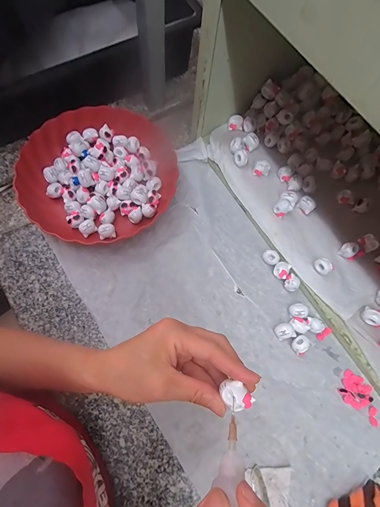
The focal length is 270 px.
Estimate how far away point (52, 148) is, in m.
0.423
